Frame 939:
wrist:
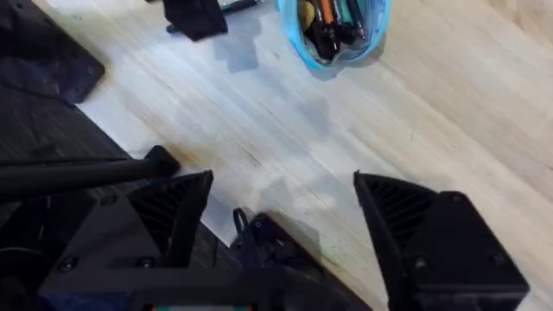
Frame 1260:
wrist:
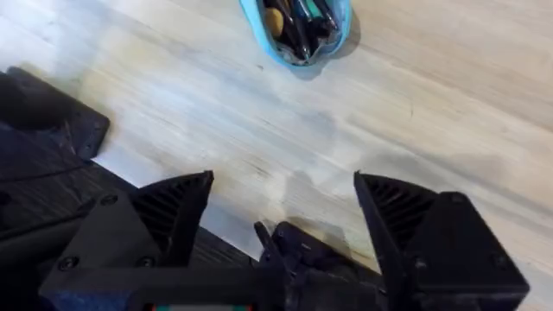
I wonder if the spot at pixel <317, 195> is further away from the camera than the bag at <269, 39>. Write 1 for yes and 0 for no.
1
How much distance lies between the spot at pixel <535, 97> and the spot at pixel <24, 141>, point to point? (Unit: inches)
~73.4 inches
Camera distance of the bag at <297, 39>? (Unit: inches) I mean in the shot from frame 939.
~13.0 inches
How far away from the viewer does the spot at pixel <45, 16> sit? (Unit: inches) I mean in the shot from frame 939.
~18.0 inches
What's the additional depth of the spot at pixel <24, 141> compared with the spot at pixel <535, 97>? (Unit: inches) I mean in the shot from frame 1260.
~44.2 inches
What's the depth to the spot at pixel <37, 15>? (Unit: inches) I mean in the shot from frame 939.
~17.7 inches
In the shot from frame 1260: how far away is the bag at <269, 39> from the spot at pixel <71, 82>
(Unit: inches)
~13.8 inches
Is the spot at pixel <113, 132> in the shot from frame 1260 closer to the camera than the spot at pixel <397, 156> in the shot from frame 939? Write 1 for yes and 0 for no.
0
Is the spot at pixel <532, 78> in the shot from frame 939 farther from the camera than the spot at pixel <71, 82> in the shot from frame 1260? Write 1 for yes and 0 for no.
0
